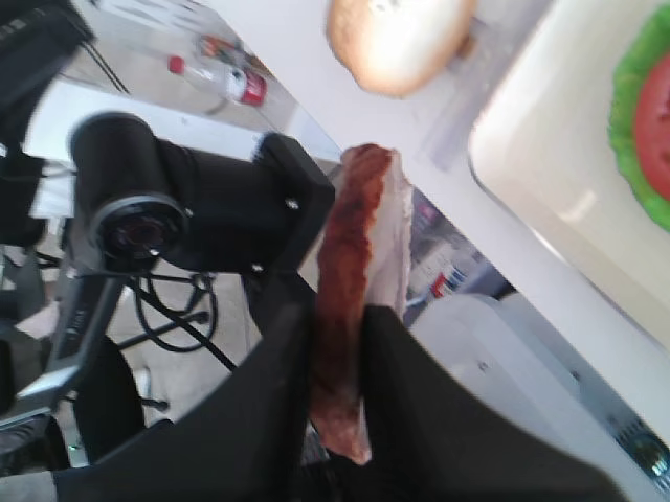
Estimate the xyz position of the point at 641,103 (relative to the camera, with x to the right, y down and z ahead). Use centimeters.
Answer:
(13.2, -5.7, 22.4)

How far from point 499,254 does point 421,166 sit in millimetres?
83

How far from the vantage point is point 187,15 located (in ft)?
3.592

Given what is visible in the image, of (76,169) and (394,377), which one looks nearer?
(394,377)

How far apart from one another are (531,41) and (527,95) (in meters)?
0.029

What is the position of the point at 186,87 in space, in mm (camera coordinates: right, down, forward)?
(-290, -284, 985)

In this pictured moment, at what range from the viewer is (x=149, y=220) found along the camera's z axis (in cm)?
34.5

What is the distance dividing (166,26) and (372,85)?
94.4 cm

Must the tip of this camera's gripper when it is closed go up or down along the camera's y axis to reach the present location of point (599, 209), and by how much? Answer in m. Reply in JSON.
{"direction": "up", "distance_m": 0.038}

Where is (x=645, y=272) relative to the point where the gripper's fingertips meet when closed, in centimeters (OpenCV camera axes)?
(14.5, -0.8, 12.0)

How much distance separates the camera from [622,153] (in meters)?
0.233

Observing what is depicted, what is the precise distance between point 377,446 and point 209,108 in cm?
95.7

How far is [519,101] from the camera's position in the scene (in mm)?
288

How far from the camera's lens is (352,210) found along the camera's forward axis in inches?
4.65

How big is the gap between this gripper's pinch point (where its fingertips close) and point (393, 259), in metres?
0.026

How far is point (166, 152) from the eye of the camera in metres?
0.387

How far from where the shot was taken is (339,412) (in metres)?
0.112

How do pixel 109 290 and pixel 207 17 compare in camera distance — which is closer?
pixel 109 290

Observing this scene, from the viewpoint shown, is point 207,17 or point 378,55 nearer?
point 378,55

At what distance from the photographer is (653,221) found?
24.2 centimetres

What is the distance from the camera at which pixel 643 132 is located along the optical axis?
0.730 feet

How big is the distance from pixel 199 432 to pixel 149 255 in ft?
1.056

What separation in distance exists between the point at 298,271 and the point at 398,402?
14.69 inches

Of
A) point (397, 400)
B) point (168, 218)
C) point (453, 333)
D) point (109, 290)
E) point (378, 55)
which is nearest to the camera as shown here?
point (397, 400)

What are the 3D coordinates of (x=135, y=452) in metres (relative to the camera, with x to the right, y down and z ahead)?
(-0.025, 0.027, 0.063)

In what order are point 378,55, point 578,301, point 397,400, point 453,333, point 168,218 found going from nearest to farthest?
point 397,400, point 578,301, point 378,55, point 168,218, point 453,333

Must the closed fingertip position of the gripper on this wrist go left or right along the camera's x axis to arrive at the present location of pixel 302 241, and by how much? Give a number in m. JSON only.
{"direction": "left", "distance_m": 0.030}
